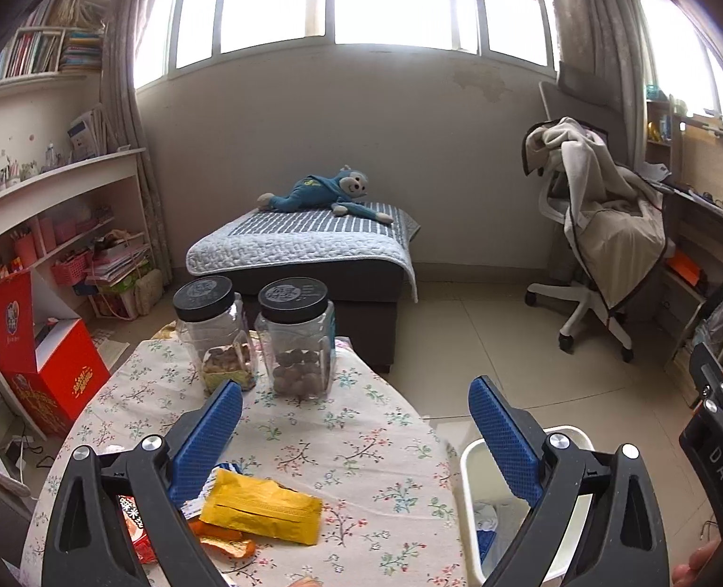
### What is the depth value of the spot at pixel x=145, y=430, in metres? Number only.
0.318

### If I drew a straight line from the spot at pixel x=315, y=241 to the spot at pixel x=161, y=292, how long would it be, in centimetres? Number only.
103.5

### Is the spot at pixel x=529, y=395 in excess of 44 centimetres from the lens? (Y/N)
Y.

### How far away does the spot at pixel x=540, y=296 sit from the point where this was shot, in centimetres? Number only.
115.9

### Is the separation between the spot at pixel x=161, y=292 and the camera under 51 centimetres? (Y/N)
N.

